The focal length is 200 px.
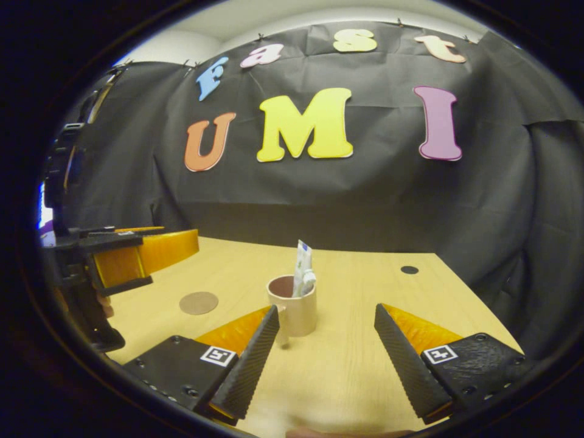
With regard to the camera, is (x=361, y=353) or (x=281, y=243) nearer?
(x=361, y=353)

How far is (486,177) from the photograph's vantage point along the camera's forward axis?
0.390 metres

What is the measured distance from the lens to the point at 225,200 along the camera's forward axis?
779mm

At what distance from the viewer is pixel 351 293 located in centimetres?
40.0

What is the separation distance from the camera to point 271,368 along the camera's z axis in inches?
8.10

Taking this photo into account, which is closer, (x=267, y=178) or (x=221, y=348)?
(x=221, y=348)

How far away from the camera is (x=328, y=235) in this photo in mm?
678

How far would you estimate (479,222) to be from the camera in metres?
0.435

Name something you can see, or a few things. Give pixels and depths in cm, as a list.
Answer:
- wooden desk (350, 365): 19.7 cm
- cup (297, 311): 26.3 cm
- toothpaste (302, 266): 27.3 cm
- coaster (199, 302): 38.0 cm

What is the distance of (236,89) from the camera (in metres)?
0.717

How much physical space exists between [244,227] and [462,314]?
776 mm

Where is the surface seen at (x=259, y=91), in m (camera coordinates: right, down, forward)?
(-0.177, -0.629, 0.680)

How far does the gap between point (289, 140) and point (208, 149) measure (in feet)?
1.319

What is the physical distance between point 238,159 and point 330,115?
40.0 centimetres

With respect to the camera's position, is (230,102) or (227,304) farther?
(230,102)

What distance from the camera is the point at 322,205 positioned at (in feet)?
2.146

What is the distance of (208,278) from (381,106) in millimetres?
811

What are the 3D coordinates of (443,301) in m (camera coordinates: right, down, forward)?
(0.312, 0.202, 0.288)
